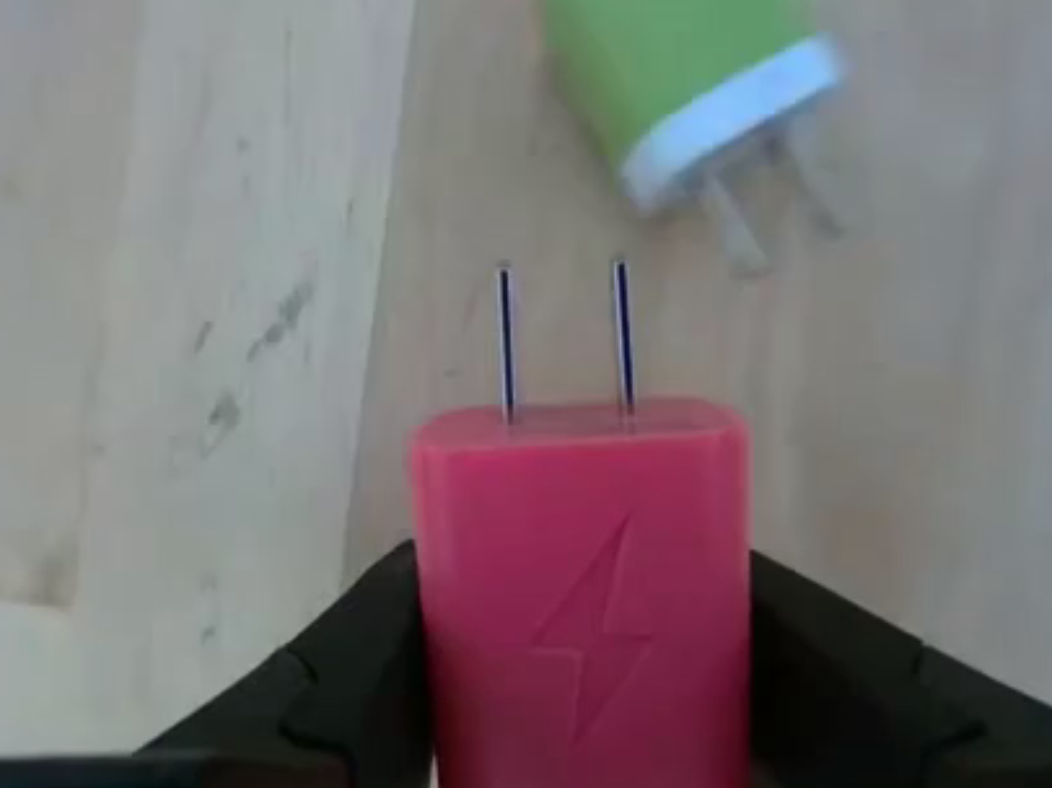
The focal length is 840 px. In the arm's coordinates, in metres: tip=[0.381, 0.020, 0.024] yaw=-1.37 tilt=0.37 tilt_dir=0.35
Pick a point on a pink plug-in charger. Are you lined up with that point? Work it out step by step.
Pink plug-in charger: pixel (581, 628)
Where the gripper would land: (569, 570)
Offset right in the image ≈ 0.000 m
Offset up in the image ≈ -0.001 m
Image right, in the arm's axes = (cos(yaw), sin(yaw)) = (cos(-1.37), sin(-1.37)) = (0.199, -0.980)
Image up, in the arm's axes = (-sin(yaw), cos(yaw)) = (0.980, 0.199)
Move = offset right × image right + offset up × image up = 0.000 × (0.199, -0.980) + (-0.001) × (0.980, 0.199) = (-0.001, 0.000) m
Goal = tip + move = (0.381, 0.020) + (-0.001, 0.000) = (0.380, 0.020) m
Distance to move = √((-0.001)² + 0.000²) = 0.001 m
Lined up (within 0.02 m)? 0.001 < 0.02, so yes
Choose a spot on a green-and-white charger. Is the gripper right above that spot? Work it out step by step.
Green-and-white charger: pixel (685, 66)
Where the gripper would land: (569, 570)
Offset right in the image ≈ 0.016 m
Offset up in the image ≈ 0.066 m
Image right, in the arm's axes = (cos(yaw), sin(yaw)) = (cos(-1.37), sin(-1.37)) = (0.199, -0.980)
Image up, in the arm's axes = (-sin(yaw), cos(yaw)) = (0.980, 0.199)
Move = offset right × image right + offset up × image up = 0.016 × (0.199, -0.980) + 0.066 × (0.980, 0.199) = (0.068, -0.003) m
Goal = tip + move = (0.381, 0.020) + (0.068, -0.003) = (0.449, 0.017) m
Distance to move = √(0.068² + (-0.003)²) = 0.068 m
Lined up (within 0.02 m)? 0.068 ≥ 0.02, so no
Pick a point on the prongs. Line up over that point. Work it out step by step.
Prongs: pixel (625, 338)
Where the gripper would land: (569, 570)
Offset right in the image ≈ 0.010 m
Offset up in the image ≈ 0.034 m
Image right, in the arm's axes = (cos(yaw), sin(yaw)) = (cos(-1.37), sin(-1.37)) = (0.199, -0.980)
Image up, in the arm's axes = (-sin(yaw), cos(yaw)) = (0.980, 0.199)
Move = offset right × image right + offset up × image up = 0.010 × (0.199, -0.980) + 0.034 × (0.980, 0.199) = (0.035, -0.003) m
Goal = tip + move = (0.381, 0.020) + (0.035, -0.003) = (0.416, 0.017) m
Distance to move = √(0.035² + (-0.003)²) = 0.035 m
Lined up already (within 0.02 m)? 0.035 ≥ 0.02, so no
